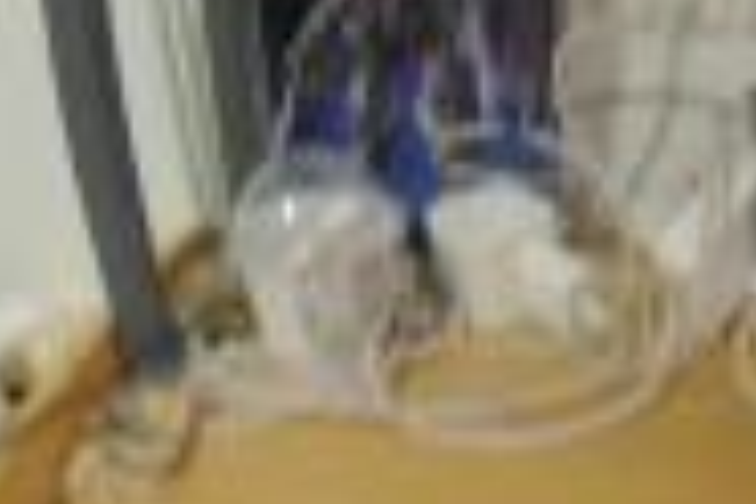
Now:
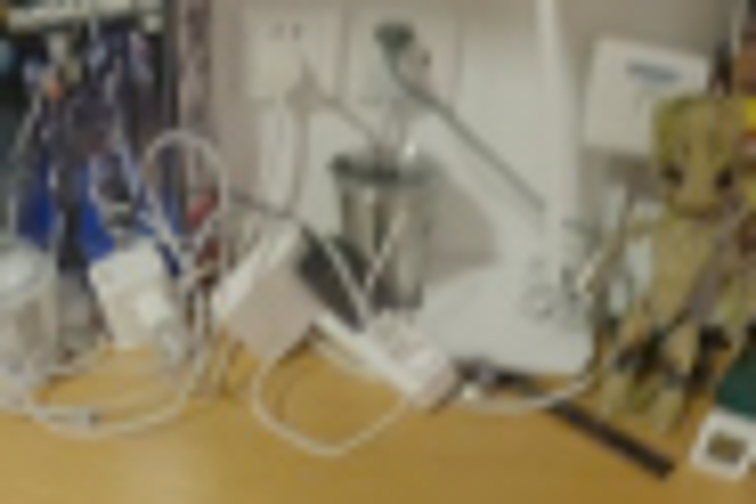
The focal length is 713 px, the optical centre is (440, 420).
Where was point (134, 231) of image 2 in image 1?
[487, 166]
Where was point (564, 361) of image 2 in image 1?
out of view
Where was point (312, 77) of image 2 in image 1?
out of view
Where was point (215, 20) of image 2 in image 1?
out of view
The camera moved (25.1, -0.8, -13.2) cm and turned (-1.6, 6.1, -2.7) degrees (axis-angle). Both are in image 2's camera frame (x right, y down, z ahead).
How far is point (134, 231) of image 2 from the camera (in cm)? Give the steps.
Same point in image 1: (487, 166)
Lens distortion: too large to triangulate
Estimated depth ≈ 55.9 cm
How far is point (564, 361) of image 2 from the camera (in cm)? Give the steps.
Same point in image 1: out of view, so can't triangulate
Estimated depth ≈ 55.2 cm
